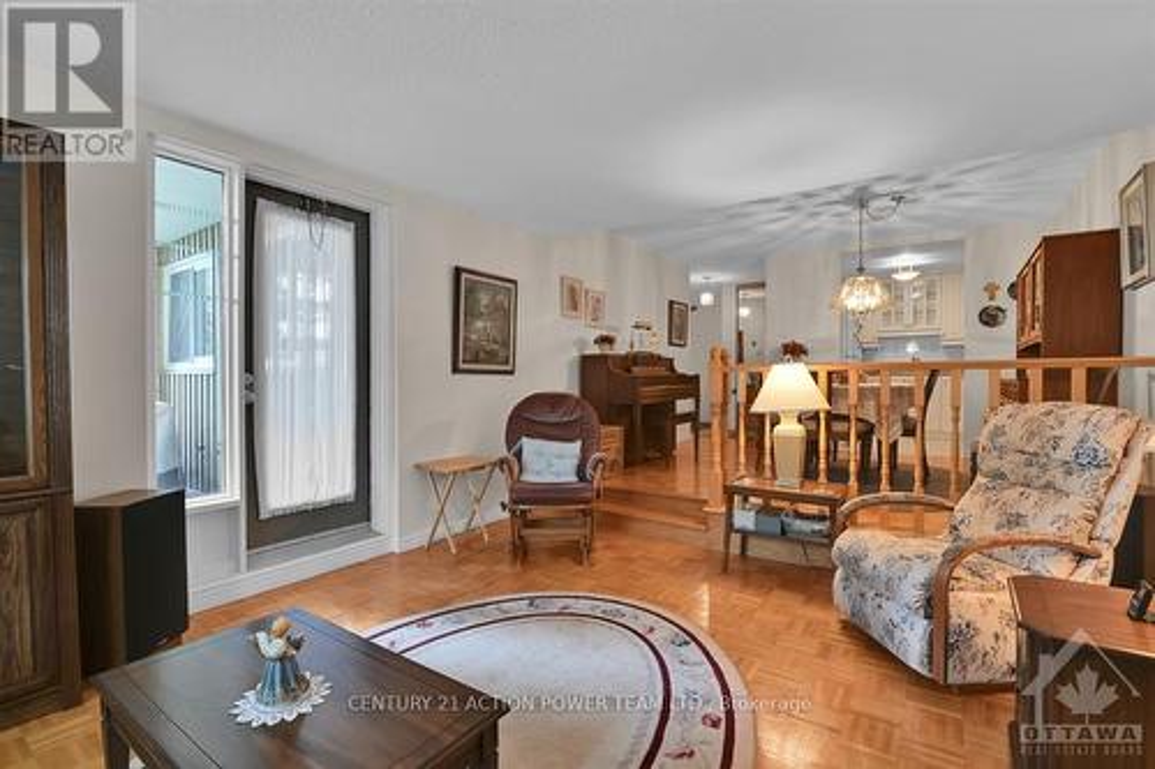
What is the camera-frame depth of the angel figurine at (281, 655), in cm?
131.4
